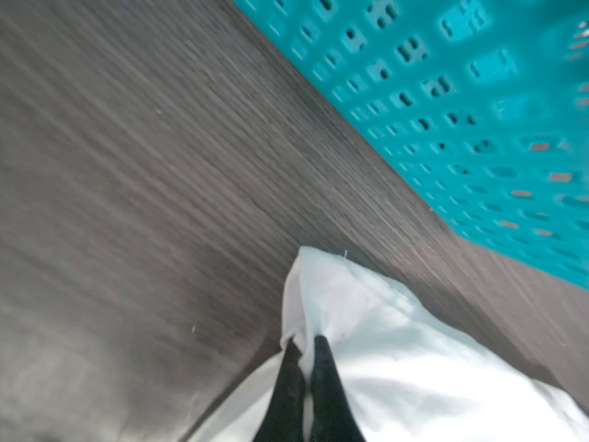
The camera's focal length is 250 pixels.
1. How far back from the lens is point (97, 376)? I need it in centimetres. Leave out the unit.
8.7
2. what depth is point (562, 366) at
I need it in centimetres. Leave out the unit.
19.9
3. What depth would a depth sensor at the camera report for point (74, 417)? I need it in centimetres. Leave out the unit.
8.5
